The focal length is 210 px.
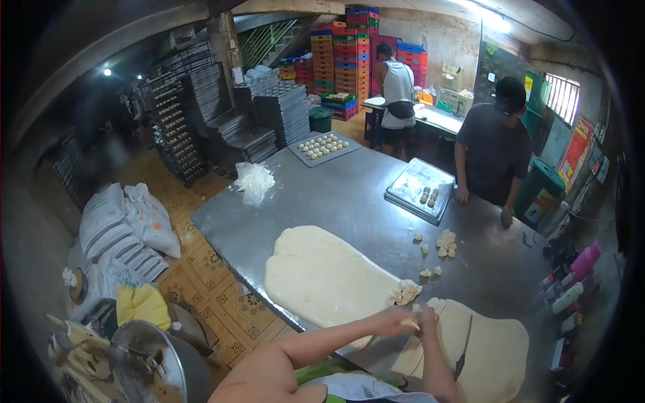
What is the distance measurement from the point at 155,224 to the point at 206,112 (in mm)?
1392

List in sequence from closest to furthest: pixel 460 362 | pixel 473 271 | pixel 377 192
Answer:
1. pixel 460 362
2. pixel 473 271
3. pixel 377 192

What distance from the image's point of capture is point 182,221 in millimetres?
2203

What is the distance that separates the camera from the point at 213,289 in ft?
5.181

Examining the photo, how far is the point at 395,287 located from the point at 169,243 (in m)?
2.019

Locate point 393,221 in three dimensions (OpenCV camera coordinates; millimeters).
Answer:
(381, 82, 975)

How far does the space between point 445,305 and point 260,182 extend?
1.116m

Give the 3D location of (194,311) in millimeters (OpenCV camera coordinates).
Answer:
(-1074, 942, 1412)

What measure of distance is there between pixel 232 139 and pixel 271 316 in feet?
5.666

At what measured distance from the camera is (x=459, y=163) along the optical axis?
1030mm

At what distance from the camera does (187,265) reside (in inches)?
67.89

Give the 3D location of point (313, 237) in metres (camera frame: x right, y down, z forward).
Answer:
(-0.012, 0.143, 0.899)

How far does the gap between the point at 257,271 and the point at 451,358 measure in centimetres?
87.4

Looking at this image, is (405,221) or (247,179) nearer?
(405,221)

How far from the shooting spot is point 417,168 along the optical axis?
1.223 m

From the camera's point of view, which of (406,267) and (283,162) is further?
(283,162)

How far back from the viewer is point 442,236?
86.1 centimetres

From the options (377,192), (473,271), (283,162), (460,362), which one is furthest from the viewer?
(283,162)

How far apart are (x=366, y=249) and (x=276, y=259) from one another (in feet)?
1.263

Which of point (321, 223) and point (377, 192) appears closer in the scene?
point (321, 223)

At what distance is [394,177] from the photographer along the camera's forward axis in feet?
3.878

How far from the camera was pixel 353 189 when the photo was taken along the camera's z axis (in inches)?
44.86

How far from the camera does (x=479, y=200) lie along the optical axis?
0.963 meters
